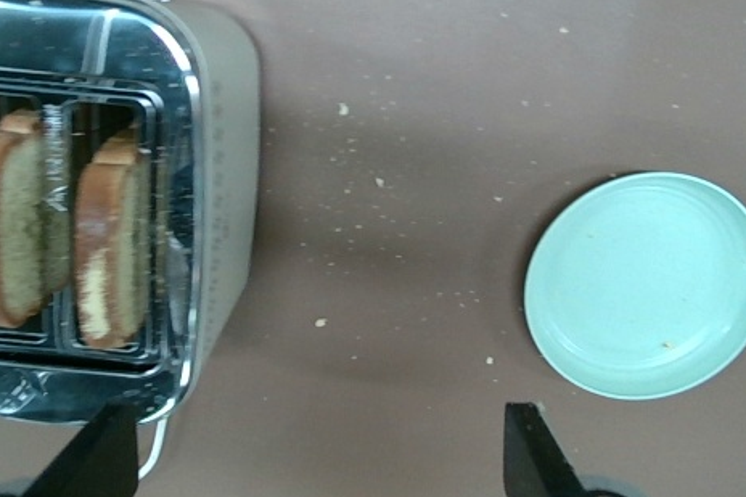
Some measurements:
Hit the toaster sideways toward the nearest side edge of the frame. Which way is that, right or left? Left
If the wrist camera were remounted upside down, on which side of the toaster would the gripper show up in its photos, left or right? Left
